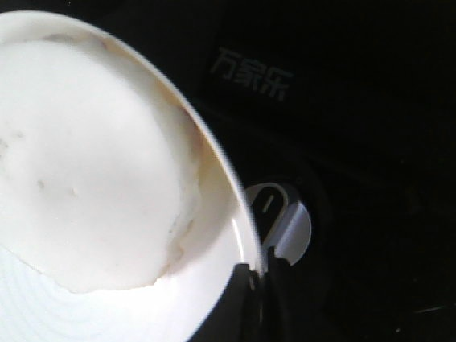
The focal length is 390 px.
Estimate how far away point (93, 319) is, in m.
0.157
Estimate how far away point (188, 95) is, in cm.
22.0
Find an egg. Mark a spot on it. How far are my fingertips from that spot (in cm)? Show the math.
Where the fingertips would meet: at (265, 292), depth ~ 11.7 cm
Egg: at (100, 158), depth ~ 12.4 cm
Forward = object depth - fingertip depth = 12.4 - 11.7 = 0.7 cm
Right of the fingertips ~ -5.1 cm
Down from the fingertips ~ -4.0 cm
Straight-line distance = sqrt(forward**2 + right**2 + down**2) = sqrt(0.7**2 + (-5.1)**2 + (-4.0)**2) = 6.5 cm
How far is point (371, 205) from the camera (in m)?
0.188
